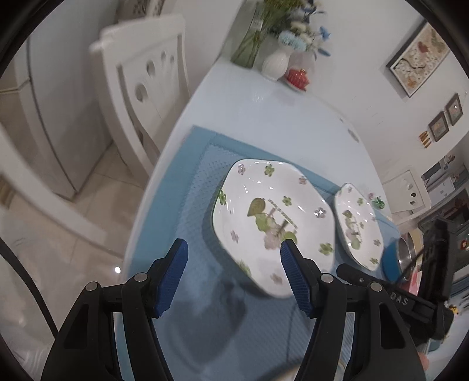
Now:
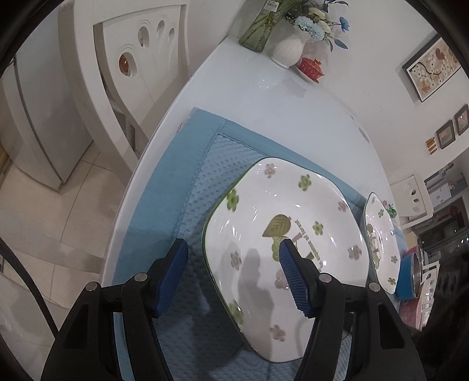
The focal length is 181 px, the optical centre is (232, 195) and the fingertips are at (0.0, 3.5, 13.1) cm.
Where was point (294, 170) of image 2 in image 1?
[262, 163]
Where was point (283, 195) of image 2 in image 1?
[256, 183]
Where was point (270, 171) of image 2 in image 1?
[242, 170]
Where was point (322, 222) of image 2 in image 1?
[289, 196]
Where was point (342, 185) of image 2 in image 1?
[316, 177]
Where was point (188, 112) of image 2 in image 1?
[189, 128]
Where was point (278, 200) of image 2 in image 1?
[253, 188]
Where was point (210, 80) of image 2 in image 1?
[205, 100]
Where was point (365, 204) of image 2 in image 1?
[339, 192]
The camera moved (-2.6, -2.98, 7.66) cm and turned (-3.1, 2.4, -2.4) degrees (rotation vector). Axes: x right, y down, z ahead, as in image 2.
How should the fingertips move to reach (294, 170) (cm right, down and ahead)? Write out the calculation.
In image 1: (262, 163)
Lens distortion: small
Corrected for the turn = (262, 163) rotated by (3.1, -2.4, 2.4) degrees = (256, 154)
Disparity in x = 256 - 294 = -38 px
Pixels from centre = 256 - 232 = 24 px
Depth = (focal length · move right - pixels from centre · move ahead) / disparity = (181 · (-2.6) - 24 · 7.66) / (-38) = (-470.6 - 183.84) / (-38) = -654.44 / (-38) = 17.2 cm
Right of the camera ≈ 6.2 cm
Down from the camera ≈ -2.6 cm
Offset = (right, down, depth) - fingertips = (6.2, -2.6, 17.2) - (0.0, 3.5, 13.1) = (6.2, -6.1, 4.1) cm
Between the fingers? no
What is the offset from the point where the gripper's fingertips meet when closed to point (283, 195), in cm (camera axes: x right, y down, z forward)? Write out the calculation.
In image 1: (256, 183)
Lens distortion: small
Corrected for the turn = (256, 183) rotated by (3.1, -2.4, 2.4) degrees = (249, 174)
Disparity in x = 249 - 283 = -34 px
Pixels from centre = 249 - 232 = 17 px
Depth = (focal length · move right - pixels from centre · move ahead) / disparity = (181 · (-2.6) - 17 · 7.66) / (-34) = (-470.6 - 130.22) / (-34) = -600.82 / (-34) = 17.7 cm
Right of the camera ≈ 5.2 cm
Down from the camera ≈ -0.1 cm
Offset = (right, down, depth) - fingertips = (5.2, -0.1, 17.7) - (0.0, 3.5, 13.1) = (5.2, -3.6, 4.6) cm
Between the fingers? no
